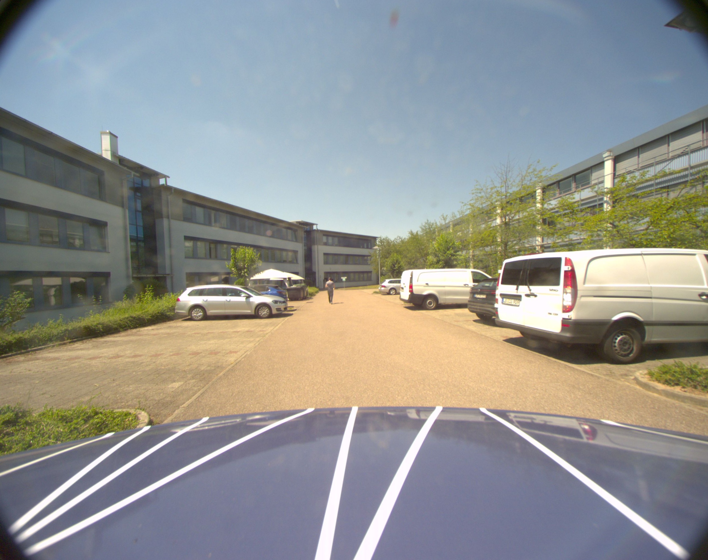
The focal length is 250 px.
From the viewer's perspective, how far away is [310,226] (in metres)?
41.6

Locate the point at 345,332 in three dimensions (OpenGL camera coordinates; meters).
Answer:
(-0.31, -1.55, -7.76)

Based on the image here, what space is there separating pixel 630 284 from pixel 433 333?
4.13 metres

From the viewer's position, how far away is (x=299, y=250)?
37623 mm

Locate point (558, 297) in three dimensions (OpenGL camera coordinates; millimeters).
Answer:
(3298, -236, -4025)

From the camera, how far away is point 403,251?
112 feet

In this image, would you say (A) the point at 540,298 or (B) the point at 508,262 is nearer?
(A) the point at 540,298

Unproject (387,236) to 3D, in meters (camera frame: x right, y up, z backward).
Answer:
(5.23, 7.61, -40.63)

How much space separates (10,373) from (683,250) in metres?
18.2

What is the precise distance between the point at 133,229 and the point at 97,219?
3.91m

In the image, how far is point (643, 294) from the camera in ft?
13.1

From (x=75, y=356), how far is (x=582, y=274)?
10.6 meters

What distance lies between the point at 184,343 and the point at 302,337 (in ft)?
10.7

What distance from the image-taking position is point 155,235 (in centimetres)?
2040

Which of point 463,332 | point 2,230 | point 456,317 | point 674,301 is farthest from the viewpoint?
point 2,230

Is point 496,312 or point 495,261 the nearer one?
point 496,312

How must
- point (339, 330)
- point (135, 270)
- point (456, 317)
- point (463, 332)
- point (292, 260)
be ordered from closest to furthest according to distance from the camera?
1. point (463, 332)
2. point (339, 330)
3. point (456, 317)
4. point (135, 270)
5. point (292, 260)

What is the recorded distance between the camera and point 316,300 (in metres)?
20.5

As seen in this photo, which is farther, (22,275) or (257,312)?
(22,275)

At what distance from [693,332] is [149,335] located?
1298cm

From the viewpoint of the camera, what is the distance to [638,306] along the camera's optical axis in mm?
3901

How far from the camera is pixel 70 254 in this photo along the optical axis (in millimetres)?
13734

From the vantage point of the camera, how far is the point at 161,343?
7.10 metres
